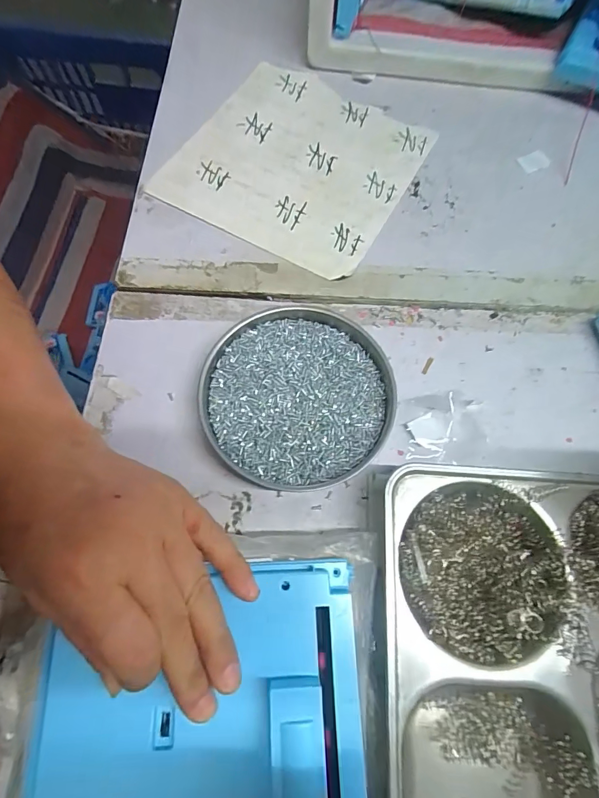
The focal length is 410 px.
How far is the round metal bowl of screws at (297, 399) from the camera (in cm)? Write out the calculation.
Opposite edges: (196, 398), (396, 398)
Real size ≈ 14.8 cm
Size in the image = 396 − 196 = 200 px
Depth = focal length × real size / size in the image = 410 × 14.8 / 200 = 30.3 cm
